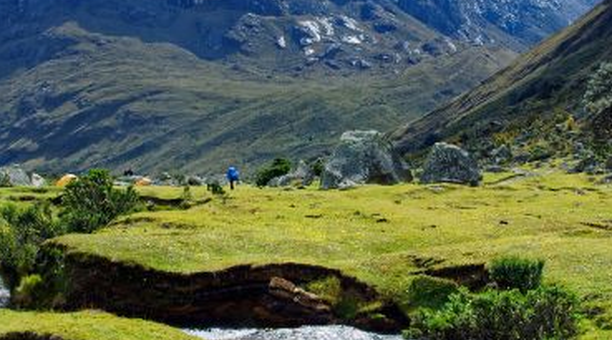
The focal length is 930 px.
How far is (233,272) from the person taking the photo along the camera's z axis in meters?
50.0

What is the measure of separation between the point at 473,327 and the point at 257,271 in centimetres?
2299

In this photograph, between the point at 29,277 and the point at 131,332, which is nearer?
the point at 131,332

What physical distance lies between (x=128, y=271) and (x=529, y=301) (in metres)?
27.1

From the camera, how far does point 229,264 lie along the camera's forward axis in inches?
1984

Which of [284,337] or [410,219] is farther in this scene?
[410,219]

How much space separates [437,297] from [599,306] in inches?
411

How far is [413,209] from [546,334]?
37312mm

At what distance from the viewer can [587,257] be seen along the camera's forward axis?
43.7 m

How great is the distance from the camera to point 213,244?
5406cm

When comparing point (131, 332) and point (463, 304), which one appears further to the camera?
point (131, 332)

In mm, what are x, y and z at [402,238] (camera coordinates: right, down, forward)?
(5790, 4034, 55923)

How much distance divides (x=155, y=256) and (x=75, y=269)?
4.43 meters

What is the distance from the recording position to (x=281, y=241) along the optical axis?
54848 millimetres

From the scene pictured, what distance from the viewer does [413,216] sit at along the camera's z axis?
62548 mm

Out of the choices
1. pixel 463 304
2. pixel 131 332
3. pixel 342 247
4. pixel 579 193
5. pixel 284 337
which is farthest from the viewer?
pixel 579 193

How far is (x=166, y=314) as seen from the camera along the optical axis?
49.1 metres

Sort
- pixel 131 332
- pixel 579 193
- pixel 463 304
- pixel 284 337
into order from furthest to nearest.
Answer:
pixel 579 193
pixel 284 337
pixel 131 332
pixel 463 304

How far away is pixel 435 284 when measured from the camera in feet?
151

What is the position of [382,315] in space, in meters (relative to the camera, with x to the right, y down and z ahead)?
(3.79, 7.16, 46.41)

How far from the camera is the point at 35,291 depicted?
53599 millimetres

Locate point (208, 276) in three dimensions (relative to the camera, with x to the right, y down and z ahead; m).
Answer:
(-5.13, 5.54, 49.67)

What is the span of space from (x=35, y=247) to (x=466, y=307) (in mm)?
39426
